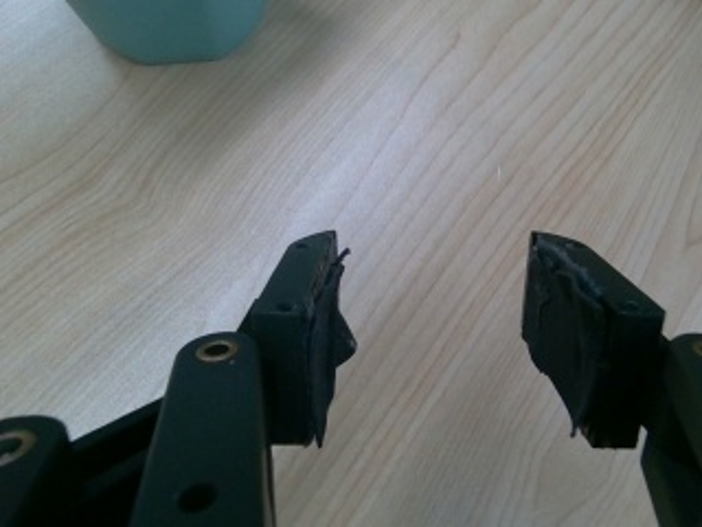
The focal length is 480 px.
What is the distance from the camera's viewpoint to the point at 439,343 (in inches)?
6.53

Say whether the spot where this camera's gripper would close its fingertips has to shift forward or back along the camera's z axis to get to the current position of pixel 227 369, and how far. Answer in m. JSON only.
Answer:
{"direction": "back", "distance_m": 0.042}

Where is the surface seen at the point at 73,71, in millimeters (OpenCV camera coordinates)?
(-103, -72, 185)

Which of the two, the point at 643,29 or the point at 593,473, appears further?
the point at 643,29

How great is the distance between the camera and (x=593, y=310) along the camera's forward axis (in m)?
0.076

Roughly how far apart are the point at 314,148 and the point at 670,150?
0.153 m

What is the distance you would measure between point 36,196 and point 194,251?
57mm

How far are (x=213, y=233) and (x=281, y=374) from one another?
10.4 cm

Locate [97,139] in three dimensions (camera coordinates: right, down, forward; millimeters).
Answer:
(-91, -45, 178)

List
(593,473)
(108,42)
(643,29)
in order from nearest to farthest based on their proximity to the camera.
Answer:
(593,473) < (108,42) < (643,29)

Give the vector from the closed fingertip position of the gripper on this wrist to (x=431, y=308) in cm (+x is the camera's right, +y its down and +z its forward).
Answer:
(1.1, 0.9, 5.7)

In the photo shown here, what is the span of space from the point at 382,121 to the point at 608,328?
137 millimetres

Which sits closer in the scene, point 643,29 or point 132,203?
point 132,203

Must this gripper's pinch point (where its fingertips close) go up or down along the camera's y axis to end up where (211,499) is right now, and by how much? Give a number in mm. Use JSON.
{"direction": "down", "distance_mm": 18}

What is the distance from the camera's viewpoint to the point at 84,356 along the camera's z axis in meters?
0.157

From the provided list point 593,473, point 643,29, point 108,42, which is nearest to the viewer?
point 593,473

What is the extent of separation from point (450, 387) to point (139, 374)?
0.335 ft

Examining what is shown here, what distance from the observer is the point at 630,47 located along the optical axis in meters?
0.210

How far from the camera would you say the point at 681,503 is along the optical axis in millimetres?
62

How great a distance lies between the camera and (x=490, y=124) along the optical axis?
0.630 ft

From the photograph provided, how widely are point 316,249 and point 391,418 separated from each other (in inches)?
3.24

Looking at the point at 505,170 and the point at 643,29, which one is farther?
the point at 643,29

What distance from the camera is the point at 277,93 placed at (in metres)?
0.188

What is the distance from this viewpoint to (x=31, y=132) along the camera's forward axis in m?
0.177

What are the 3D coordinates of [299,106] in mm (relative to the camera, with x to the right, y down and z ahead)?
(-20, -61, 187)

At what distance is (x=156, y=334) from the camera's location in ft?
0.526

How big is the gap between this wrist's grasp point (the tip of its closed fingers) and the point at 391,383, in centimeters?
5.9
